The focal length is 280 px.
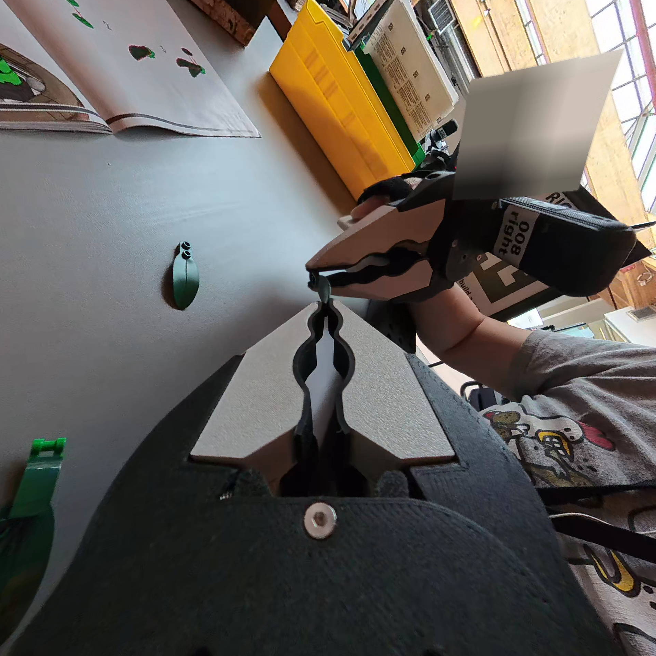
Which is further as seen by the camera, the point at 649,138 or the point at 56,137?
the point at 649,138

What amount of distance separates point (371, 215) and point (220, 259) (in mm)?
109

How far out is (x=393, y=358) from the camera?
0.308 ft

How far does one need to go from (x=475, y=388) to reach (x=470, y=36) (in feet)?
22.30

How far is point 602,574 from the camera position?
19.4 cm

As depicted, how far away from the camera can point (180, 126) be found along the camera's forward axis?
219 millimetres

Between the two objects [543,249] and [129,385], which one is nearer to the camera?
[129,385]

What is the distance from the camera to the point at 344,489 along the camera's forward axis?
0.17 m

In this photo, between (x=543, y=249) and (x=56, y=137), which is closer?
(x=56, y=137)

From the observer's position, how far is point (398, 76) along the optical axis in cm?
66.0

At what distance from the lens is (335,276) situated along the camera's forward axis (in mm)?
175

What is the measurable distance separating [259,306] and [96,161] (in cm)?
12.2

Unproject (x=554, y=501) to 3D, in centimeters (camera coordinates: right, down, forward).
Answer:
(18.8, 14.3, 22.8)

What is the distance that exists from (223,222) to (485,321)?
1.312 feet

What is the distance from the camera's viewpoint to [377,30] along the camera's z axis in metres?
0.64

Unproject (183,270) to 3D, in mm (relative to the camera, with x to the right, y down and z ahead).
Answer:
(-86, -34, 165)

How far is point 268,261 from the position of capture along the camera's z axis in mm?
240

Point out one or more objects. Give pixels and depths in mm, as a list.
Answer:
- yellow bin [337, 105]: 432 mm
- table [106, 212]: 148 mm
